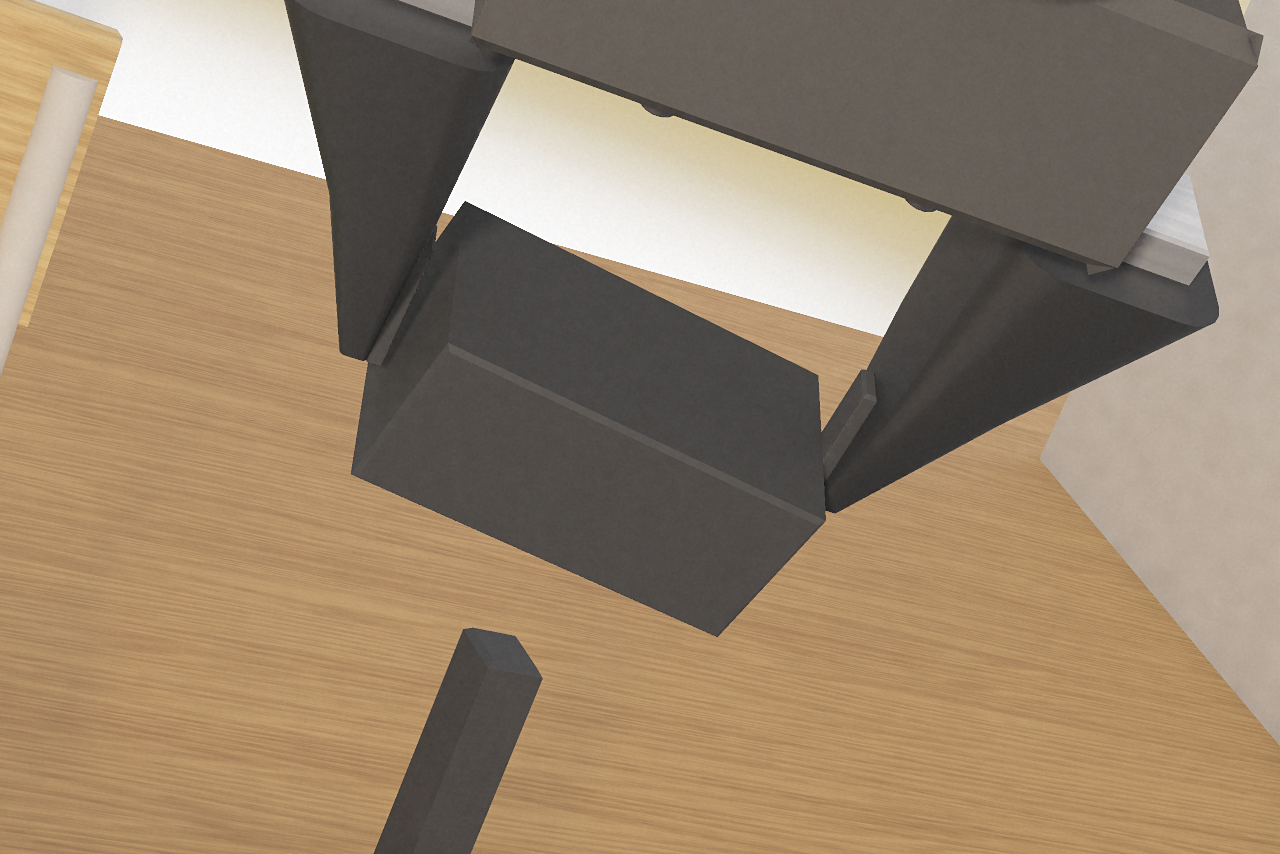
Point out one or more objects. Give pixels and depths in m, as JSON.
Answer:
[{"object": "block", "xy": [594, 425], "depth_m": 0.326}]

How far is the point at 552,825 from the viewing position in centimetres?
273.6

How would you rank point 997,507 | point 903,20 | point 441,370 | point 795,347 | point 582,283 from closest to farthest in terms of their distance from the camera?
point 903,20, point 441,370, point 582,283, point 997,507, point 795,347

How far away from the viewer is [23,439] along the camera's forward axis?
3.188m

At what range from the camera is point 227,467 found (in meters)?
3.372

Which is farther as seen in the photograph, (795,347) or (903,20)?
(795,347)

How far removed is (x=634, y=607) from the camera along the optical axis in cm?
347.0

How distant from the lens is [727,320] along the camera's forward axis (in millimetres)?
5312

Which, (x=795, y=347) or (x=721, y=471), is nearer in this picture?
(x=721, y=471)

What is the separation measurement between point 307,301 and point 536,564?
963 millimetres

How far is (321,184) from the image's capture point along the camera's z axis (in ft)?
16.592

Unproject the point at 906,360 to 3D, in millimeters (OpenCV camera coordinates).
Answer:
(35, -9, 334)

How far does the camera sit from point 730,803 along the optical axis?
297.4 centimetres

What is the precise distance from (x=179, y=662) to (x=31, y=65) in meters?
1.363

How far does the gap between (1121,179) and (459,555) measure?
313.0cm

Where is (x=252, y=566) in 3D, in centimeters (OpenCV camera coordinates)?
(-47.7, 17.2, 308.8)

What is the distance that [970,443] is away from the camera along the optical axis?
511.9cm

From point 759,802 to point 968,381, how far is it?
107.33 inches
